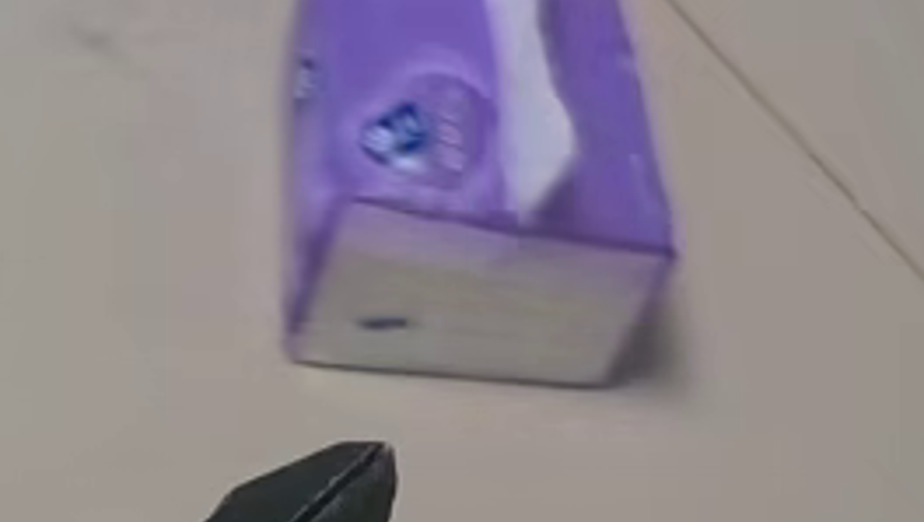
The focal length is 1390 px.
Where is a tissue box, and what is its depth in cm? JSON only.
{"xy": [414, 264], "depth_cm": 36.0}
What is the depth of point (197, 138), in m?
0.421
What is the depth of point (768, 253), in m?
0.484
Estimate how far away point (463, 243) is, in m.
0.356
